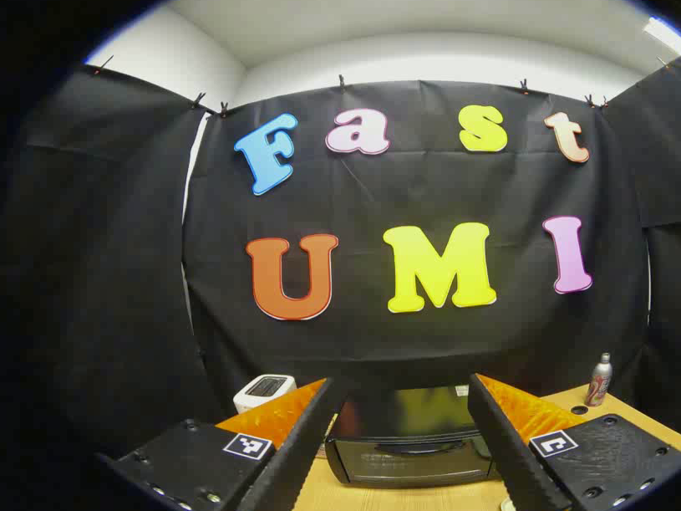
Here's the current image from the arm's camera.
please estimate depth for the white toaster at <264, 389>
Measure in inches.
22.5 inches.
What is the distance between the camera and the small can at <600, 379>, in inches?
13.0 inches.
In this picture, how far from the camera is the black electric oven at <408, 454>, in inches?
10.6 inches.
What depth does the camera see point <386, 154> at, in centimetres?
79.7 centimetres.
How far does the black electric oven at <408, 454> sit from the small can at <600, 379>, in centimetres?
51.6 centimetres.
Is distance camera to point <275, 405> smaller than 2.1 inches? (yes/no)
No.
